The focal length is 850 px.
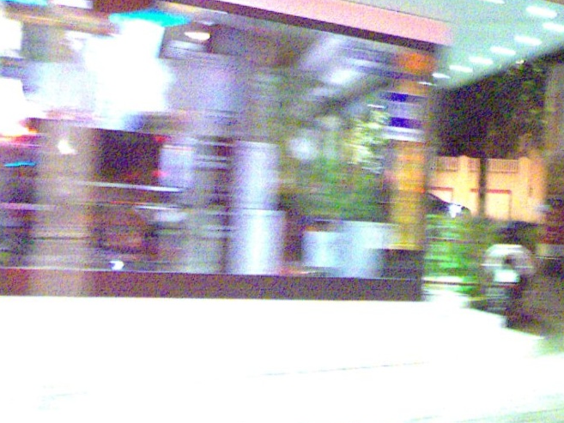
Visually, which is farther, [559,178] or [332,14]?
[559,178]

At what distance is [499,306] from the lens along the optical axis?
31.4 feet

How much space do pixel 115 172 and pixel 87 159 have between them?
0.78 feet

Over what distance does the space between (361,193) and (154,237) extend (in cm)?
415

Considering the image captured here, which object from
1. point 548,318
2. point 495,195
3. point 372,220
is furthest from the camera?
point 495,195

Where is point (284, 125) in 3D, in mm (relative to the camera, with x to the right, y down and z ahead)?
(35, -822, 8449)

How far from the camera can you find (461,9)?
7328 millimetres

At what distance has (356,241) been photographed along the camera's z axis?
736 centimetres

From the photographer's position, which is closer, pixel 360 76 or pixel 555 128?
pixel 360 76

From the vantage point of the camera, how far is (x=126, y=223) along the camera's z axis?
735 cm

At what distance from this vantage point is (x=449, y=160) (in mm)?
45492

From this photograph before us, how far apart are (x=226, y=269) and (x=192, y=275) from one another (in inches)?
11.0

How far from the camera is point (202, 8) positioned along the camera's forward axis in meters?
7.26

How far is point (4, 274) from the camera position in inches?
233

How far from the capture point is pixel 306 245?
978 cm

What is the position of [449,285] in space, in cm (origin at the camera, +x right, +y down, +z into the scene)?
(205, 87, 1020)

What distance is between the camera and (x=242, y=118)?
6834 mm

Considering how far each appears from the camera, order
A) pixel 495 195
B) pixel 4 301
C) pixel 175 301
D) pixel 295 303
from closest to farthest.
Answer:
pixel 4 301, pixel 175 301, pixel 295 303, pixel 495 195

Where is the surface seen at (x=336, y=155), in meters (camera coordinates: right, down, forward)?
(0.74, -0.73, 11.48)

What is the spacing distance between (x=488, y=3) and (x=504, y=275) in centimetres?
350

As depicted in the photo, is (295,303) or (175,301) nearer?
(175,301)

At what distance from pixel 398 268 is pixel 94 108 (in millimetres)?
3168

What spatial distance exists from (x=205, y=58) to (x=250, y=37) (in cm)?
40
